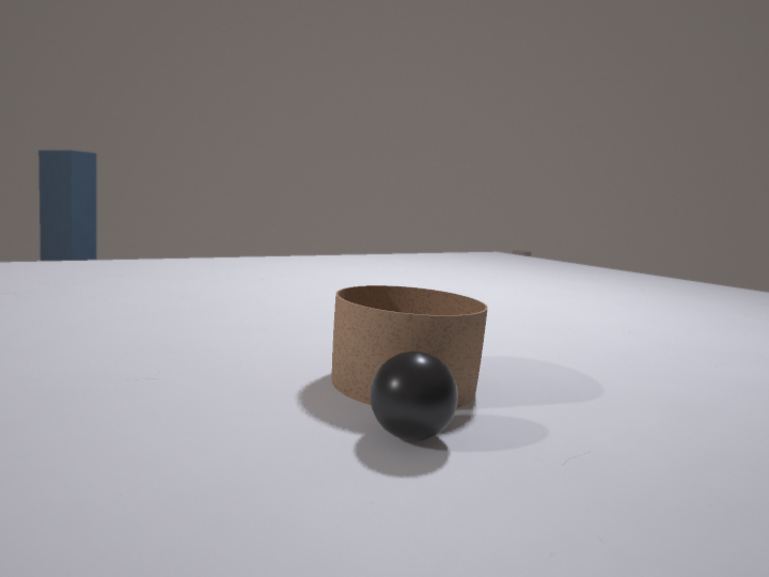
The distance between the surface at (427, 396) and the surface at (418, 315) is 0.054 metres.
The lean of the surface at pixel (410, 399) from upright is 15°.
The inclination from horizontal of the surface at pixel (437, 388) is 62°.
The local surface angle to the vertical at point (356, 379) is 2°.
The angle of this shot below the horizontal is 9°.
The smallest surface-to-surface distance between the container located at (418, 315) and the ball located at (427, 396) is 0.010 metres.
